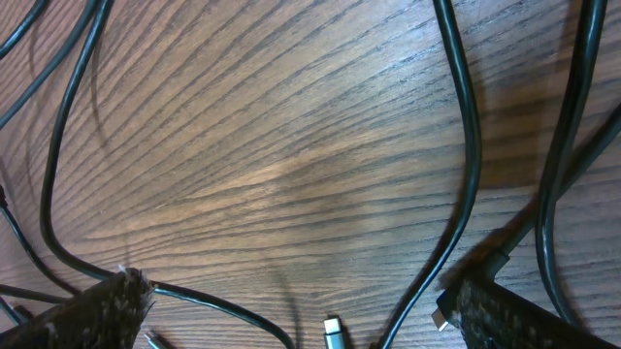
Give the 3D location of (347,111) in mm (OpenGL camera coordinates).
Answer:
(16, 26, -130)

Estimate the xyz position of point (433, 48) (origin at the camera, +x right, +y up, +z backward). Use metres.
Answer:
(0.044, 0.044, -0.110)

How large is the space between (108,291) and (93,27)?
0.539ft

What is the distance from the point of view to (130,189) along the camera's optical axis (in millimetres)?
210

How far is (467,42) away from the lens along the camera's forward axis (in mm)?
105

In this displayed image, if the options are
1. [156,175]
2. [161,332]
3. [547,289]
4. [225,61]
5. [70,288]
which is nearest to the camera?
[547,289]

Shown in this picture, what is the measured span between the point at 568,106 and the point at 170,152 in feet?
0.600

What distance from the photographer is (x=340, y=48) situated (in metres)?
0.124

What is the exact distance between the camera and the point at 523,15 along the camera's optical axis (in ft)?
0.317

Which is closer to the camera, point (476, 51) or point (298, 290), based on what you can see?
point (476, 51)

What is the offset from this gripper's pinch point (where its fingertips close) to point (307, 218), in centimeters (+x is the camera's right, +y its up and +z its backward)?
(0.0, 1.2, -6.0)

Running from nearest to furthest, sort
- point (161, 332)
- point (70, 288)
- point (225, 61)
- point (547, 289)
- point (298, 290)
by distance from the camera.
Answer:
point (547, 289), point (225, 61), point (298, 290), point (161, 332), point (70, 288)

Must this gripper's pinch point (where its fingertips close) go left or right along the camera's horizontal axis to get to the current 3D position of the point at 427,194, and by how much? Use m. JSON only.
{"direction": "right", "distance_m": 0.048}

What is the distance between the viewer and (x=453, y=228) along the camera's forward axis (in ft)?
0.412

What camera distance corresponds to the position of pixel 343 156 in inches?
5.39

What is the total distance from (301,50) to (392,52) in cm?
3.8

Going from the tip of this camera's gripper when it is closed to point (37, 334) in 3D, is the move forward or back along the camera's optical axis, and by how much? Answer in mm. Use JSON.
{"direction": "back", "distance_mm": 37}

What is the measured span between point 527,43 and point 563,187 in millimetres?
49

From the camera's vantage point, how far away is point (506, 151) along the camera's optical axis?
11.0 cm

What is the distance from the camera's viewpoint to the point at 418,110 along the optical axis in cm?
11.8

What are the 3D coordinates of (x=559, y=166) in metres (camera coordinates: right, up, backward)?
(0.084, 0.002, -0.104)

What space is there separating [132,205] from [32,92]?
0.110 metres

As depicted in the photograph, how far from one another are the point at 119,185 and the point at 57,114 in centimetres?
6.1

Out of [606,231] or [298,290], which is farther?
[298,290]

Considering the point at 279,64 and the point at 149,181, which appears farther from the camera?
the point at 149,181

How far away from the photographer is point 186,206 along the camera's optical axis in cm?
19.1

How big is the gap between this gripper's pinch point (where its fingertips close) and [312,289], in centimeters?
7.8
